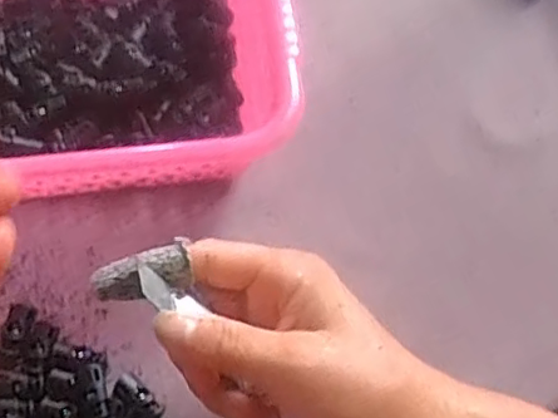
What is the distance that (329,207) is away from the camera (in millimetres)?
426

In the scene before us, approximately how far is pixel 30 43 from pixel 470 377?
319 mm

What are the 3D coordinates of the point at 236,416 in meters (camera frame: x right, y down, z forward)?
(-0.018, 0.088, 0.313)

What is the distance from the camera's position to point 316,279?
30.7cm

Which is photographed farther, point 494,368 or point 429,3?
point 429,3

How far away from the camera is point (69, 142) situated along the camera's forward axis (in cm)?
41.1

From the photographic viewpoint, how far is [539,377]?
15.32 inches

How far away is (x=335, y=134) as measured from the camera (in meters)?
0.446

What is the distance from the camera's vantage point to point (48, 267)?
40.0 cm

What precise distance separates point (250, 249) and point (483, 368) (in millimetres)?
159

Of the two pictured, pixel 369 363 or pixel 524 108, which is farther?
pixel 524 108

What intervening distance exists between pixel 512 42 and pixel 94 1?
0.271 meters

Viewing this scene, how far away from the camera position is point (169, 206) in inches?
16.43

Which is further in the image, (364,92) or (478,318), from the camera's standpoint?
(364,92)

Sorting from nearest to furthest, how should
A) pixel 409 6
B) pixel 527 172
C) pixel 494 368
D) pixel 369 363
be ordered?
1. pixel 369 363
2. pixel 494 368
3. pixel 527 172
4. pixel 409 6

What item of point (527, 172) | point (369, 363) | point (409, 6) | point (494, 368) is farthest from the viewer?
point (409, 6)

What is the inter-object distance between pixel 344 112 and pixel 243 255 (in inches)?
6.64

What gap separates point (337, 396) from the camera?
11.00 inches

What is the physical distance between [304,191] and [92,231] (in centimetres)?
12.4

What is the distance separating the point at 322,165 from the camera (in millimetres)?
436

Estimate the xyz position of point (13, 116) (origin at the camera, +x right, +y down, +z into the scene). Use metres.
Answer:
(-0.157, -0.055, 0.426)

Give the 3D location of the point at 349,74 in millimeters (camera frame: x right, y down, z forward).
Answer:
(44, -85, 464)

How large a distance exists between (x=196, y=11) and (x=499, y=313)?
254 mm
